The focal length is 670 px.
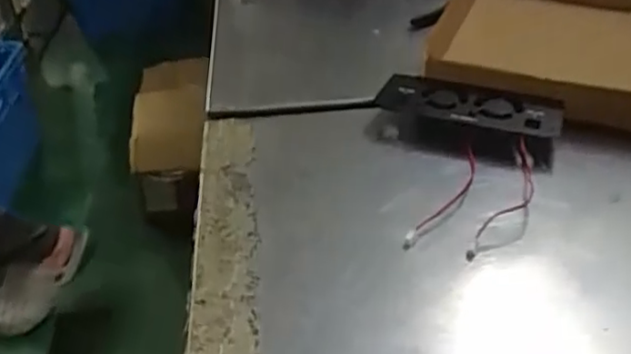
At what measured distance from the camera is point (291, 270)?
416mm

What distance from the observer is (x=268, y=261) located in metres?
0.421

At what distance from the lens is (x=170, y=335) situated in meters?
1.325

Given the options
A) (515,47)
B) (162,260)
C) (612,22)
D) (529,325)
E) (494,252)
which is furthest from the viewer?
(162,260)

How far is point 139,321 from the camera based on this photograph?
1.350 meters

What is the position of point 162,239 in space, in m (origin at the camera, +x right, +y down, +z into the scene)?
(-0.388, 0.158, 1.690)

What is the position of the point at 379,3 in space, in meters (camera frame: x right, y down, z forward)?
(0.072, -0.196, 0.750)

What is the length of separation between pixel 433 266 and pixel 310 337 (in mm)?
94

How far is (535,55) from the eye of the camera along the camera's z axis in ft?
2.483

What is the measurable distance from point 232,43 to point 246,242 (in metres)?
0.555

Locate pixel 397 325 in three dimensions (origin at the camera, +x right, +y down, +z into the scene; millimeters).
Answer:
(46, 84, 376)

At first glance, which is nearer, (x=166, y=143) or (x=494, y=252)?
(x=494, y=252)

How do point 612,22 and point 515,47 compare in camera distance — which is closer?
point 612,22

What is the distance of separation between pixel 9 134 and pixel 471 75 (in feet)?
5.220

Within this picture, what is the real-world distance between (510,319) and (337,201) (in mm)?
155

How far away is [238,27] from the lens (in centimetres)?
87.9

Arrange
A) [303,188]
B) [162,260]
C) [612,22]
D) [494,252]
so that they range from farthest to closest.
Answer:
[162,260], [612,22], [303,188], [494,252]

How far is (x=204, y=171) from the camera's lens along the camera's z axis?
1.629ft

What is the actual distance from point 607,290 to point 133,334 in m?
1.138

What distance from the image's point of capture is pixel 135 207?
1.710 meters

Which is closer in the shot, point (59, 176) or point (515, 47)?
point (515, 47)

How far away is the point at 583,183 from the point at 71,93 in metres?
2.057

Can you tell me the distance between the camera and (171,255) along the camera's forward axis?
66.39 inches
